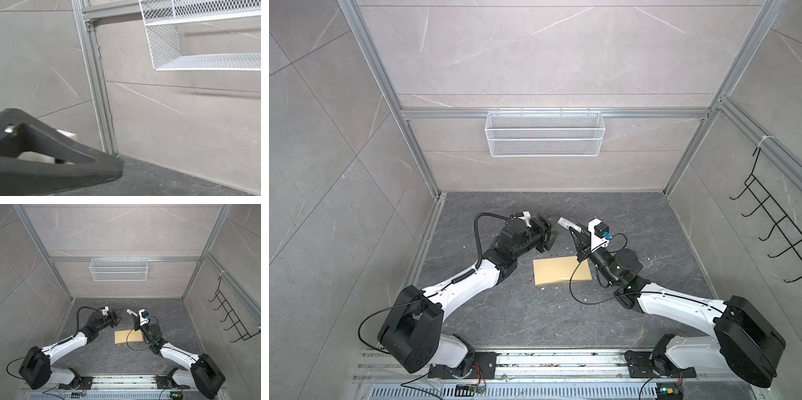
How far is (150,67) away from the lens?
71.3 cm

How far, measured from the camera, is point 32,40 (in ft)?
2.518

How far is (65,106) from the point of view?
830mm

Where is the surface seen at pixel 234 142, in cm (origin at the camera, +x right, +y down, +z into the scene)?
(24.9, 10.1, 56.1)

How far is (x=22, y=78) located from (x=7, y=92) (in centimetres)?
4.7

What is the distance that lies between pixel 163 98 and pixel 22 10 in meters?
0.407

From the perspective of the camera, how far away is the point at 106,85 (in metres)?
0.875

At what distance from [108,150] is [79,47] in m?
0.328

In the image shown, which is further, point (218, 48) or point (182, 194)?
point (182, 194)

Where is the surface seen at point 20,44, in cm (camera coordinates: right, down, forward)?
(-26.1, -12.3, 74.9)

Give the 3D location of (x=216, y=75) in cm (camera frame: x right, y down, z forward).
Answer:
(20.1, -4.9, 56.1)

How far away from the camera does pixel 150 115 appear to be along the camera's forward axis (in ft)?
2.468

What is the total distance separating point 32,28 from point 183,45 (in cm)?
40.5

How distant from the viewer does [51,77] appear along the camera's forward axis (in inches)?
31.58

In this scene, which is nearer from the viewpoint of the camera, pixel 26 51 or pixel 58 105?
pixel 26 51

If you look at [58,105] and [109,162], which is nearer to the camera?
[109,162]

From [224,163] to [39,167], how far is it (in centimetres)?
54.9

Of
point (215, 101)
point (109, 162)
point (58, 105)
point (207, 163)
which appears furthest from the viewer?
point (58, 105)

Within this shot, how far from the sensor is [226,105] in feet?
1.827

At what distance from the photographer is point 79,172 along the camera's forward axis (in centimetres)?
14.0

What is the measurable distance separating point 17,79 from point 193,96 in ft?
1.469

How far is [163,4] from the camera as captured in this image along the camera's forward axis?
51.0 cm

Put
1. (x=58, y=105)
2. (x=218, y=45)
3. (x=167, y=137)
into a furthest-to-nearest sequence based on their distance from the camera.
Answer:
(x=58, y=105)
(x=167, y=137)
(x=218, y=45)
